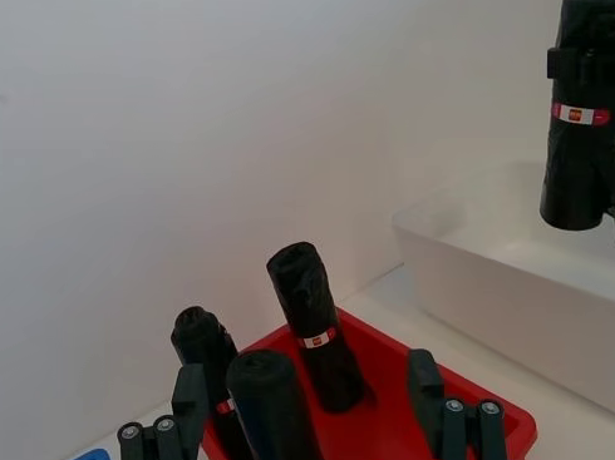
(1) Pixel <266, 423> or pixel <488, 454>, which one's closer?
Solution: Pixel <488, 454>
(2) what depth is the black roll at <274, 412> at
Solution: About 27.7 cm
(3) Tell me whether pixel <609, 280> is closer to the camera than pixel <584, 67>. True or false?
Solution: False
